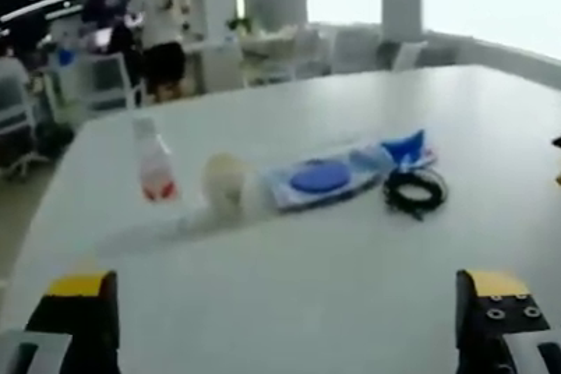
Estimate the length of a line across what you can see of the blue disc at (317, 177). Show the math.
Physical span ≈ 9.9 cm
Edge pixels: (292, 177), (349, 177)
Span in pixels = 349 - 292 = 57 px
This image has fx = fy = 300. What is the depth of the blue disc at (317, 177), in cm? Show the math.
Depth = focal length · physical span / span in pixels = 300 · 9.9 / 57 = 52.1 cm
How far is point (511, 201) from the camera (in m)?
0.408
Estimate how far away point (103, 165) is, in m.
0.607
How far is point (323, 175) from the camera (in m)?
0.519
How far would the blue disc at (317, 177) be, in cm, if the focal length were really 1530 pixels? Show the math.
Depth = focal length · physical span / span in pixels = 1530 · 9.9 / 57 = 265.7 cm
